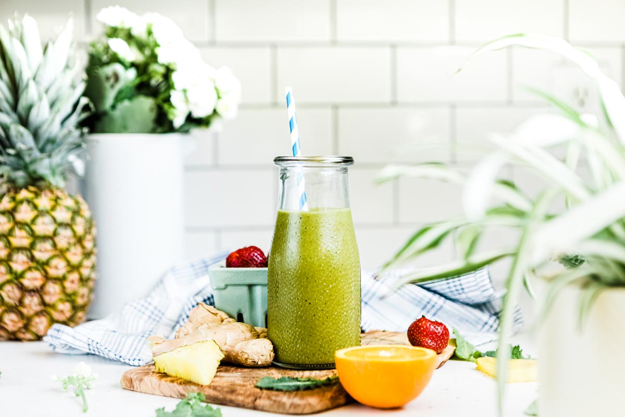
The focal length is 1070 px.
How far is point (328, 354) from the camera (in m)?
0.818
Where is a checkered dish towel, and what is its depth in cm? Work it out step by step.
Pixel: (194, 287)
Endpoints: (47, 332), (516, 313)
Apparent span = √((516 - 47)² + (332 - 313)²) = 469 px
Actual span ≈ 44.3 cm
Distance = focal length × actual span / apparent span = 1070 × 44.3 / 469 = 101.1 cm
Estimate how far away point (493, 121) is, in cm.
124.7
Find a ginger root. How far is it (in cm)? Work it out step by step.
Pixel: (223, 335)
Endpoints: (148, 338), (272, 346)
Apparent span = √((272 - 148)² + (346 - 338)²) = 124 px
Actual span ≈ 9.9 cm
Distance = focal length × actual span / apparent span = 1070 × 9.9 / 124 = 85.4 cm
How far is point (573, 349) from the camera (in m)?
0.629
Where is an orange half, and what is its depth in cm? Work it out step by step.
Pixel: (385, 373)
Endpoints: (337, 373), (432, 372)
Apparent span = √((432 - 337)² + (373 - 372)²) = 95 px
Actual span ≈ 6.6 cm
Distance = focal length × actual span / apparent span = 1070 × 6.6 / 95 = 74.3 cm
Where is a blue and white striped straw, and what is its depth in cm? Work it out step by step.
Pixel: (296, 144)
Endpoints: (288, 87), (304, 210)
Apparent span = √((304 - 288)² + (210 - 87)²) = 124 px
Actual span ≈ 10.1 cm
Distance = focal length × actual span / apparent span = 1070 × 10.1 / 124 = 87.2 cm
